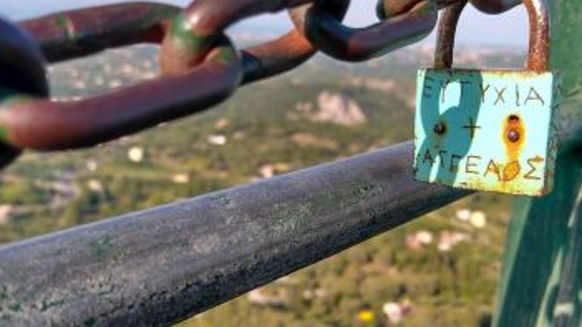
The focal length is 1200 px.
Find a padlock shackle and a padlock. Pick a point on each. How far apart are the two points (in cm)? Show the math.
Padlock shackle: pixel (534, 25), depth: about 42.4 cm
Padlock: pixel (489, 112), depth: about 43.4 cm
Offset across the image: about 3.3 cm
Depth offset = 43.4 - 42.4 = 1.0 cm
Distance = sqrt(offset across the image^2 + depth offset^2) = sqrt(3.3^2 + 1.0^2) = 3.4 cm
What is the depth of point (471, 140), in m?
0.438
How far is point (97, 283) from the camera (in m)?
0.318
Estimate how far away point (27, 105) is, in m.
0.277
